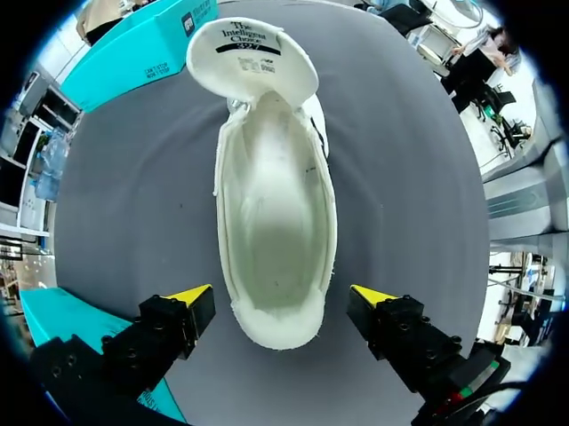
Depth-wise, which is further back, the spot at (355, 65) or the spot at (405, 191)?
The spot at (355, 65) is the farther one.
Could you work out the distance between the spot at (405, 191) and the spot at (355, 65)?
Best guess: 10.3 inches.
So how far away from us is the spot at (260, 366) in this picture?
It's roughly 6.8 inches from the lens.
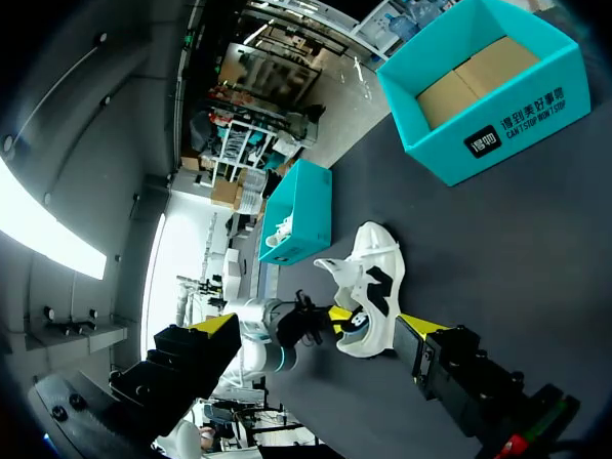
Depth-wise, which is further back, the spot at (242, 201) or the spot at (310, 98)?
The spot at (310, 98) is the farther one.
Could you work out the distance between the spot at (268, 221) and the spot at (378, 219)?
Best guess: 23.4 inches.
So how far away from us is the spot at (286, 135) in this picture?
It's roughly 130.0 inches from the lens.
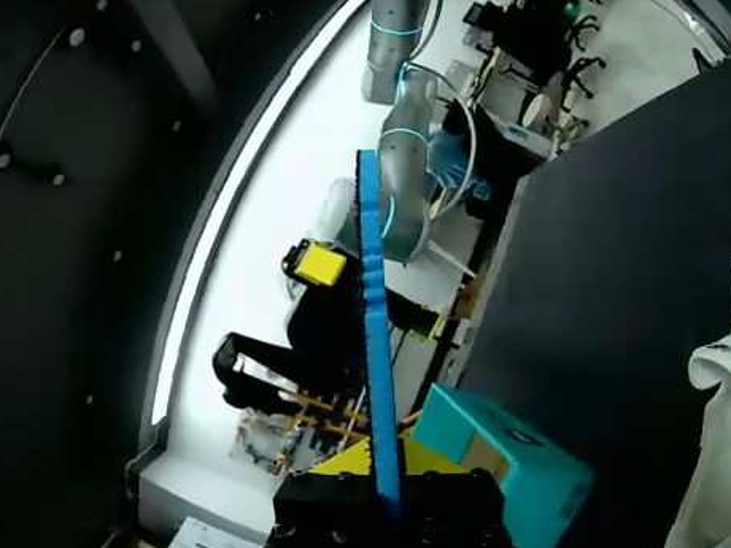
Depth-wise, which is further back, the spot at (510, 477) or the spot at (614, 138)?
The spot at (614, 138) is the farther one.
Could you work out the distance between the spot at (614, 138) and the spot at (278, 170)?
Best guess: 121.6 inches.
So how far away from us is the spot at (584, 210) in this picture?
It's roughly 22.1 inches from the lens.
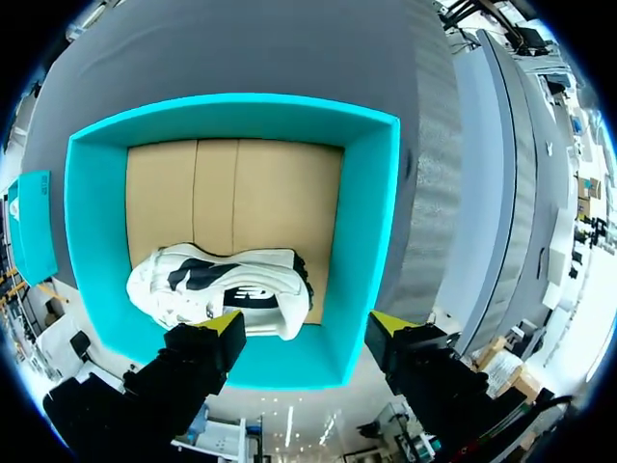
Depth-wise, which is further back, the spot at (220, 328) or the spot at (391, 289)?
The spot at (391, 289) is the farther one.
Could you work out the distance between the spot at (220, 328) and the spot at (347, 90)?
Best guess: 12.9 inches.
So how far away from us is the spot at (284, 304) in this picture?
It's roughly 7.5 inches from the lens.
